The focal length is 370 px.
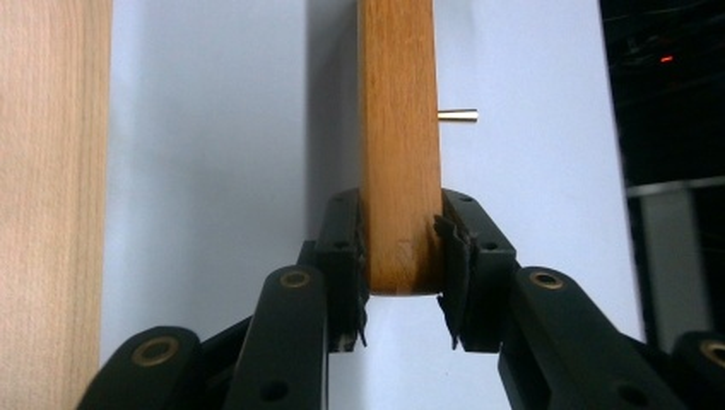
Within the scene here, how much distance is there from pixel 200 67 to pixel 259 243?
86 millimetres

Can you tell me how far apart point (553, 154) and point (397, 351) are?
0.24m

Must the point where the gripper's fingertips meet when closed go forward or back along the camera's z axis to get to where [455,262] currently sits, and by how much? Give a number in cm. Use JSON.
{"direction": "back", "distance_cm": 2.5}

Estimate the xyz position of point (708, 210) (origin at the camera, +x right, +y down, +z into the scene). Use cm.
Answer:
(145.7, 2.7, 155.0)

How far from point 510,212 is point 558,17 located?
0.782 ft

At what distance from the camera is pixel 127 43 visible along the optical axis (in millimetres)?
156

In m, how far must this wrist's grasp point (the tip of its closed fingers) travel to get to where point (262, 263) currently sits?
0.09

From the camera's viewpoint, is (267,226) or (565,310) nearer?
(565,310)

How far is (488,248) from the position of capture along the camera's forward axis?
79 mm

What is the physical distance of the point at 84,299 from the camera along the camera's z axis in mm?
138

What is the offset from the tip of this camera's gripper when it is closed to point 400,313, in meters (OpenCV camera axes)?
(0.014, 0.058, 0.109)

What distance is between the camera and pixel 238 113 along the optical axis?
0.589 ft

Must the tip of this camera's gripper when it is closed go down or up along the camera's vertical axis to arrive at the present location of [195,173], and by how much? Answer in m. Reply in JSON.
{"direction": "up", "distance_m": 0.020}

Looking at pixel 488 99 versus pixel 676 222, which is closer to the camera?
pixel 488 99

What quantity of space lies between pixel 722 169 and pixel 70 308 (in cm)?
210.7

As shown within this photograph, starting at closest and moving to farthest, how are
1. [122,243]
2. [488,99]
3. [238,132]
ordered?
1. [122,243]
2. [238,132]
3. [488,99]

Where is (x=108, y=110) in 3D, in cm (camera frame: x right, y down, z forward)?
(-10.2, -3.8, 14.9)

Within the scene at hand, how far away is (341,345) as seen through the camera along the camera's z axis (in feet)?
0.26

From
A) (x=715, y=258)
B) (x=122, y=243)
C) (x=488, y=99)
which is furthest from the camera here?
(x=715, y=258)

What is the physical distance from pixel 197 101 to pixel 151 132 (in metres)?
0.03

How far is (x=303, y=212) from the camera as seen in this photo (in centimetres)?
19.3

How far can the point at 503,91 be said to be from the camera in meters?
0.31

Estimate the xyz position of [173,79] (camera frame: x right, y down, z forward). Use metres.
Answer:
(-0.084, -0.056, 0.164)

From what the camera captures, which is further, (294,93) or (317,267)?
(294,93)

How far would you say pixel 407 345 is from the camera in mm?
221

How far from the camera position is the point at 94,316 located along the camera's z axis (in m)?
0.14

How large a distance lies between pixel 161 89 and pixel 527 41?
32.0cm
